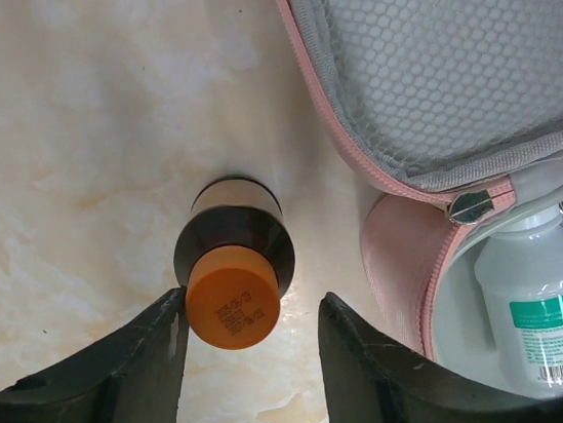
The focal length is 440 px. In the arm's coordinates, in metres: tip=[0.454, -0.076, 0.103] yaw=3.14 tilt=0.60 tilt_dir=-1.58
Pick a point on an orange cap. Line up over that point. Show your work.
Orange cap: pixel (232, 295)
Spot straight below the gripper: (250, 304)
Error right in the image ≈ -0.005 m
Error up in the image ≈ 0.010 m
Image right, in the arm's axes = (cos(yaw), sin(yaw)) = (cos(3.14), sin(3.14)) = (-1.000, 0.002)
Image up, in the arm's axes = (-sin(yaw), cos(yaw)) = (-0.002, -1.000)
Move = error right × image right + error up × image up = -0.005 × (-1.000, 0.002) + 0.010 × (-0.002, -1.000) = (0.005, -0.010) m
Target = tip + move = (0.454, -0.076) + (0.005, -0.010) = (0.459, -0.086) m
Length of the move = √(0.005² + (-0.010)²) = 0.011 m
Lined up before moving (within 0.02 m)? 0.011 < 0.02, so yes
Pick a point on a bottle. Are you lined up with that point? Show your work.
Bottle: pixel (534, 264)
Spot straight below the gripper: (250, 304)
Error right in the image ≈ 0.119 m
Error up in the image ≈ 0.003 m
Image right, in the arm's axes = (cos(yaw), sin(yaw)) = (cos(3.14), sin(3.14)) = (-1.000, 0.002)
Image up, in the arm's axes = (-sin(yaw), cos(yaw)) = (-0.002, -1.000)
Move = error right × image right + error up × image up = 0.119 × (-1.000, 0.002) + 0.003 × (-0.002, -1.000) = (-0.119, -0.003) m
Target = tip + move = (0.454, -0.076) + (-0.119, -0.003) = (0.335, -0.079) m
Length of the move = √((-0.119)² + (-0.003)²) = 0.119 m
Lined up (within 0.02 m)? 0.119 ≥ 0.02, so no
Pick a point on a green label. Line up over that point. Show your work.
Green label: pixel (549, 313)
Spot straight below the gripper: (250, 304)
Error right in the image ≈ 0.126 m
Error up in the image ≈ -0.018 m
Image right, in the arm's axes = (cos(yaw), sin(yaw)) = (cos(3.14), sin(3.14)) = (-1.000, 0.002)
Image up, in the arm's axes = (-sin(yaw), cos(yaw)) = (-0.002, -1.000)
Move = error right × image right + error up × image up = 0.126 × (-1.000, 0.002) + (-0.018) × (-0.002, -1.000) = (-0.126, 0.018) m
Target = tip + move = (0.454, -0.076) + (-0.126, 0.018) = (0.328, -0.058) m
Length of the move = √((-0.126)² + 0.018²) = 0.127 m
Lined up before moving (within 0.02 m)? 0.127 ≥ 0.02, so no
